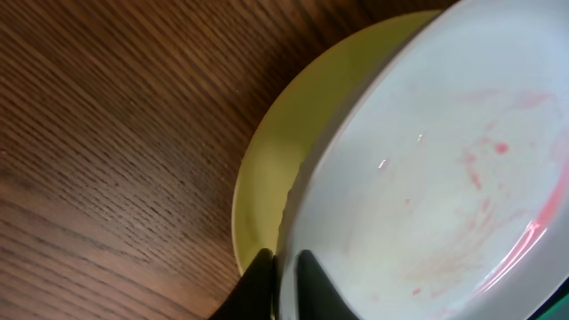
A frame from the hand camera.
[request] What is the distance between the camera and the point at x=324, y=43? No need to be exact.
[reply] 0.13 meters
[request] What's the length of the vector from the light blue plate at x=444, y=160 to the point at x=26, y=220? No need to be exact.
[reply] 0.18 meters
[request] Could you figure out which of the light blue plate at x=444, y=160 and the point at x=173, y=238 is farther away?
[reply] The point at x=173, y=238
[request] Guess how far the point at x=322, y=246 is from the lens. No need to be exact.
[reply] 0.10 meters
[request] Please report the distance between the lens and the point at x=140, y=305. No need to be exact.
[reply] 0.16 meters
[request] depth of the point at x=192, y=118
No need to be exact.
[reply] 0.13 meters
[request] Say the depth of the point at x=13, y=275. No need to be exact.
[reply] 0.14 meters
[request] Find the distance between the point at x=192, y=118 and the point at x=173, y=238. No need to be exact.
[reply] 0.06 meters
